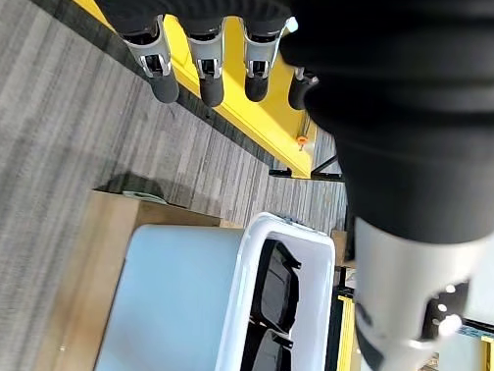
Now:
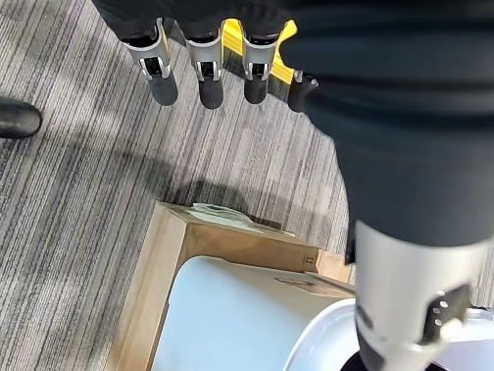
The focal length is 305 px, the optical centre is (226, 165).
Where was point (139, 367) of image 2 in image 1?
[101, 313]
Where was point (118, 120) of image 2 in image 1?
[60, 119]
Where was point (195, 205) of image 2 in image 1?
[124, 192]
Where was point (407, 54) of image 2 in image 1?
on the gripper
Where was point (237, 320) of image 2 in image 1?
[198, 245]
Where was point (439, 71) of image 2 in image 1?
on the gripper
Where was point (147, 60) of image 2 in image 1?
on the gripper
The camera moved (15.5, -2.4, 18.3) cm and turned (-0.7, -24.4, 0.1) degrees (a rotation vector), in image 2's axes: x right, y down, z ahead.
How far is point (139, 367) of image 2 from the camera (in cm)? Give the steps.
Match in image 1: (101, 313)
Lens distortion: small
Corrected for the turn = (101, 313) rotated by (0.7, 24.4, -0.1) degrees = (238, 298)
Shift in x = 238 - 139 = 99 px
Pixels from centre = 238 - 226 = 12 px
Depth = (focal length * move right - pixels from centre * move ahead) / shift = (305 * 15.5 - 12 * 18.3) / 99 = (4727.5 - 219.6) / 99 = 4507.9 / 99 = 45.5 cm
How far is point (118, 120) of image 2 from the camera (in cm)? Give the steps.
Match in image 1: (60, 119)
Lens distortion: small
Corrected for the turn = (60, 119) rotated by (0.7, 24.4, -0.1) degrees = (204, 121)
Shift in x = 204 - 118 = 86 px
Pixels from centre = 204 - 226 = -22 px
Depth = (focal length * move right - pixels from centre * move ahead) / shift = (305 * 15.5 - (-22) * 18.3) / 86 = (4727.5 - (-402.6)) / 86 = 5130.1 / 86 = 59.7 cm
